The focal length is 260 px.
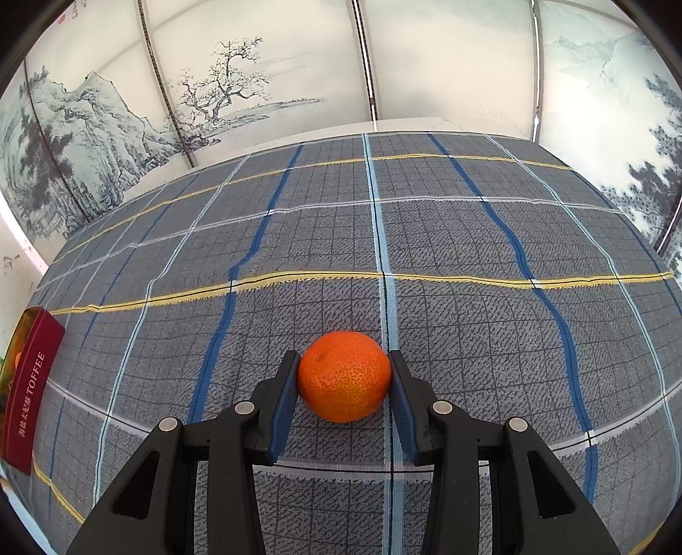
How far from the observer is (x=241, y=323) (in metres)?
0.16

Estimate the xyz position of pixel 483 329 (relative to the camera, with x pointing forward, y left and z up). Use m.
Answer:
(0.130, -0.079, -0.022)

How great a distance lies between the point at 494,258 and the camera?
0.16 meters

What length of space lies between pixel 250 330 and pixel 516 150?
0.42 metres

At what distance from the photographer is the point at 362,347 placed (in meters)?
0.10

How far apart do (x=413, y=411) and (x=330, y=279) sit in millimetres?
110

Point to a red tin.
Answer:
(30, 384)

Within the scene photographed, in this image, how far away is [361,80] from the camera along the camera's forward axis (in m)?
0.45

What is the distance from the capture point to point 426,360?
0.13 metres

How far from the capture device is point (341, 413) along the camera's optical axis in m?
0.10

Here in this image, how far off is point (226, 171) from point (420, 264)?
368 mm

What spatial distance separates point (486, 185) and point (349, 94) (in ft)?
1.44

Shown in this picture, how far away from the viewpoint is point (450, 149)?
0.30 metres

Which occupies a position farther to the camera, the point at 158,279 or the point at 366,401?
the point at 158,279

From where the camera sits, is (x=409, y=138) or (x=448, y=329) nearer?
(x=448, y=329)

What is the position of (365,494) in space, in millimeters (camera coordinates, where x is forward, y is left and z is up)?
(88, -10, -89)

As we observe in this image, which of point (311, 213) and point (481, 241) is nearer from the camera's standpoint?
point (481, 241)

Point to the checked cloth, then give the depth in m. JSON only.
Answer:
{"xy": [469, 239], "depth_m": 0.180}

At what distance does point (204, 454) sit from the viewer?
0.06 metres

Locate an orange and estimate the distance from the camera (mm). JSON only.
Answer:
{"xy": [344, 376], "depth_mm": 94}
